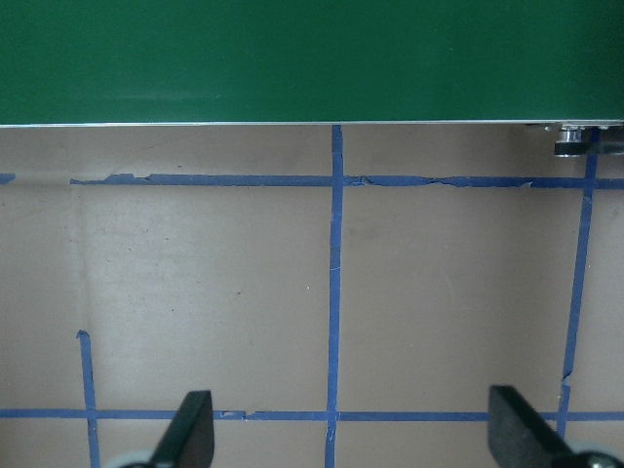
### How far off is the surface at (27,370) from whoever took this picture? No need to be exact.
Around 18 in

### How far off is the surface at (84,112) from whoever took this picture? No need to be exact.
Around 14 in

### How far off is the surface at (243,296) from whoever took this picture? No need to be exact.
Around 17 in

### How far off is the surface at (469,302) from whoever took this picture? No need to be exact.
Around 17 in

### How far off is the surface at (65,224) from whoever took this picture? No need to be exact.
Around 17 in

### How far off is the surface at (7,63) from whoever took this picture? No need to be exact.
Around 13 in

